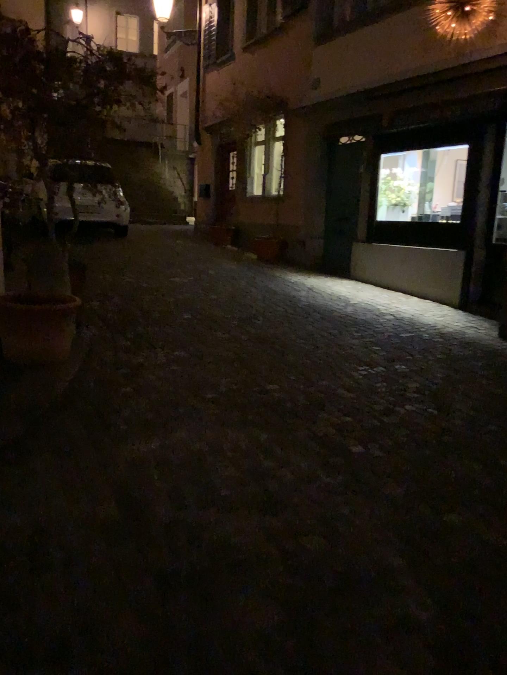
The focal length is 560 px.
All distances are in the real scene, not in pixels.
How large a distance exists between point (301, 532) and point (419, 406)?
164 centimetres

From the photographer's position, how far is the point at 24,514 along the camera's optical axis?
2.26 meters

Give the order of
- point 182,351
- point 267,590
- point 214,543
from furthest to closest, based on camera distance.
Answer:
point 182,351, point 214,543, point 267,590

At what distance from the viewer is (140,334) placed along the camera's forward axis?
480 centimetres

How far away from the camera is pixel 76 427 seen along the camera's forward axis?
10.2 feet

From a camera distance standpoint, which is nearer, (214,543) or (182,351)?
(214,543)

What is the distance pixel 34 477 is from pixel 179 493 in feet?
2.22

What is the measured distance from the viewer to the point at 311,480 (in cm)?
266

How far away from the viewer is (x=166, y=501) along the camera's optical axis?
2416 millimetres

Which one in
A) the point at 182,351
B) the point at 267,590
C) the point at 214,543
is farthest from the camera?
the point at 182,351

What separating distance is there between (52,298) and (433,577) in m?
2.90

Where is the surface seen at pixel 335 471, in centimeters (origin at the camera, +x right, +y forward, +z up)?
(41, 275, -70)

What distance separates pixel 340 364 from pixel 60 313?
2.07 meters

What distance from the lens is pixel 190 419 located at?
129 inches

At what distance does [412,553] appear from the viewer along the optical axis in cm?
213

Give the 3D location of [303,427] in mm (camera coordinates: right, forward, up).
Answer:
(294, 3217, -558)

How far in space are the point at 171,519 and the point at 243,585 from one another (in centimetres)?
48

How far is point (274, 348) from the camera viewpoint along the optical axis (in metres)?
4.62

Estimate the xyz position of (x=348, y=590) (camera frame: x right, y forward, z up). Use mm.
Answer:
(330, 1927, -897)

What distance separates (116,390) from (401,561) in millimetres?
2188

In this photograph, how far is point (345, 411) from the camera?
346 cm
